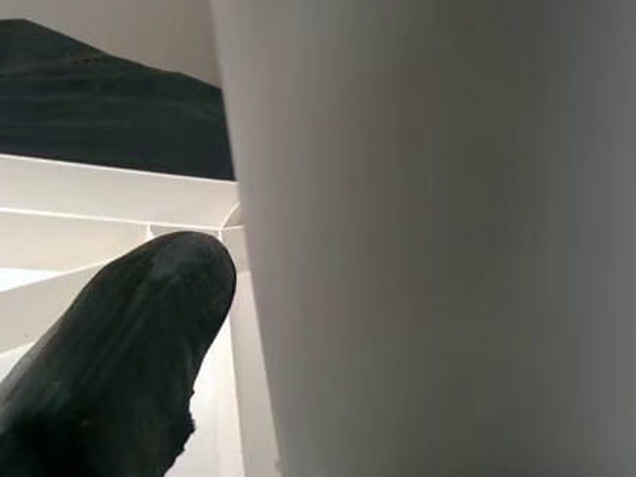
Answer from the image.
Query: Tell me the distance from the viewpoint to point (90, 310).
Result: About 7.4 centimetres from the camera.
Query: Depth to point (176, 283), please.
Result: Its depth is about 7.8 centimetres.
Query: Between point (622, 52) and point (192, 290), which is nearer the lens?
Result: point (622, 52)
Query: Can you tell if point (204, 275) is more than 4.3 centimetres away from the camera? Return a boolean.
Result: true
